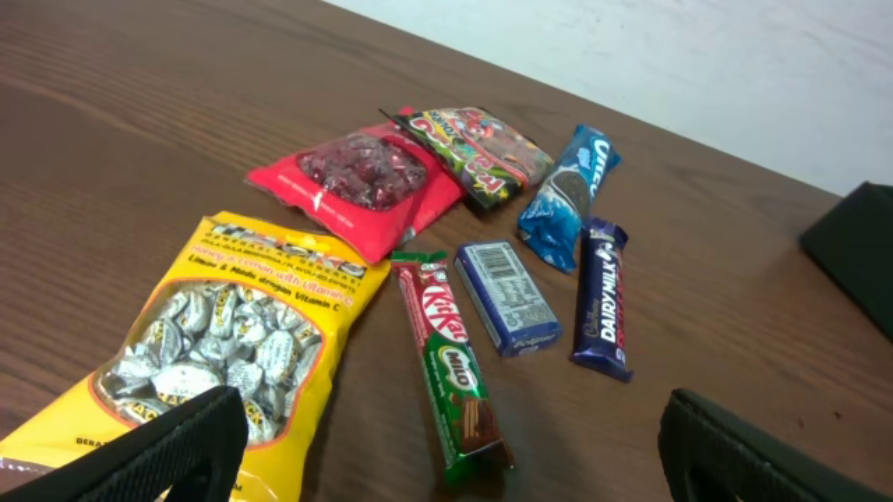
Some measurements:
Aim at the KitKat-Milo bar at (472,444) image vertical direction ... down
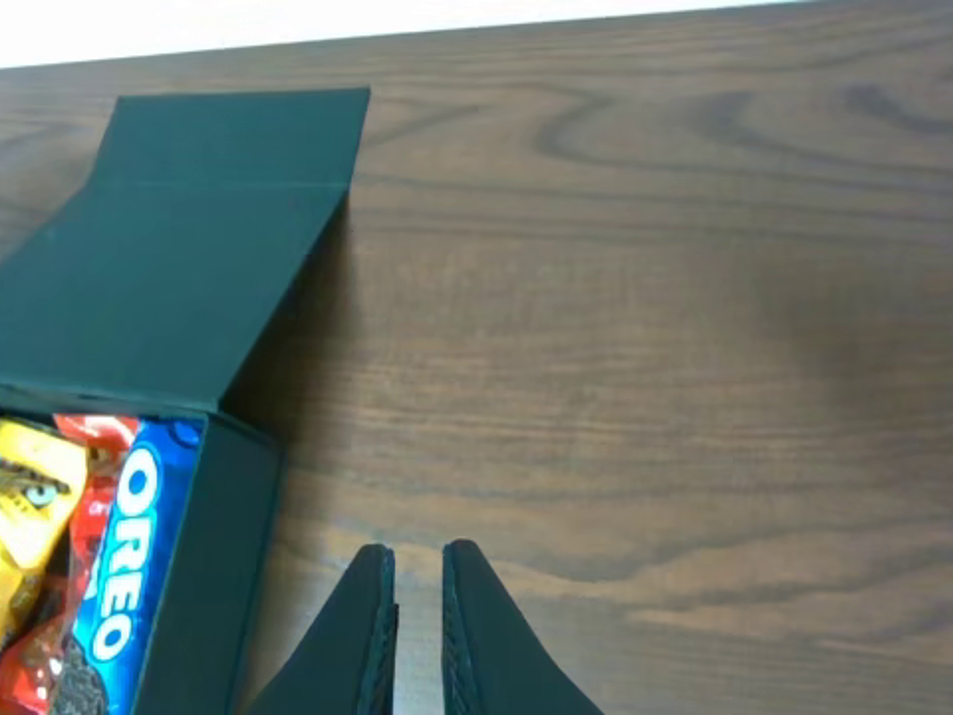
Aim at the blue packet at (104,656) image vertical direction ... down
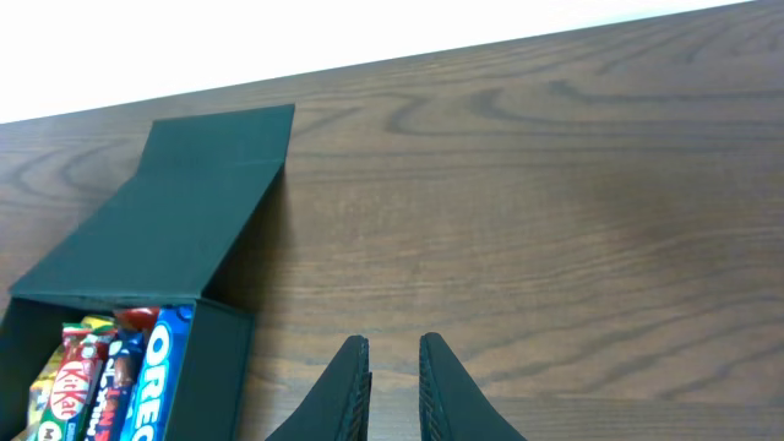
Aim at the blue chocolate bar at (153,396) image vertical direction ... down
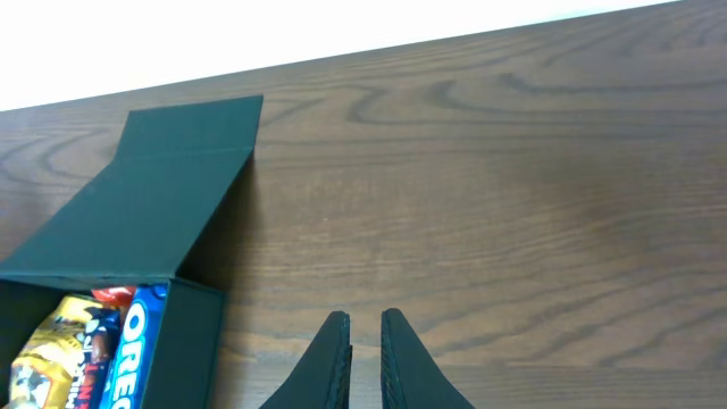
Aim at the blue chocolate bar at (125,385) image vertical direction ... down
